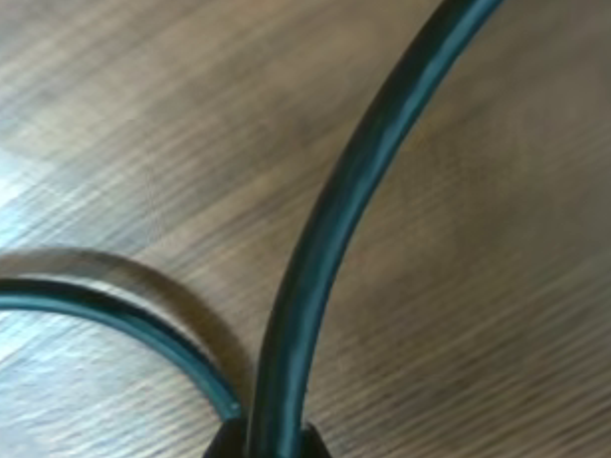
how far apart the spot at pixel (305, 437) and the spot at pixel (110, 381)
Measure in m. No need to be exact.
It comes to 0.06m.

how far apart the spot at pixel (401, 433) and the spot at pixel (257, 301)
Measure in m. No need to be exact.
It comes to 0.04m.

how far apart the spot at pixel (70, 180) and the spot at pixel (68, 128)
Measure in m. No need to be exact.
It comes to 0.01m.

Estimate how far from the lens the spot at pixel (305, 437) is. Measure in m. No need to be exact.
The camera is 0.09m from the spot at pixel (305, 437).

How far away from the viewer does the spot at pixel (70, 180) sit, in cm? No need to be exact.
It's roughly 12cm from the lens.

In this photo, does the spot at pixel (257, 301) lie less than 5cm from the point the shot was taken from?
nope

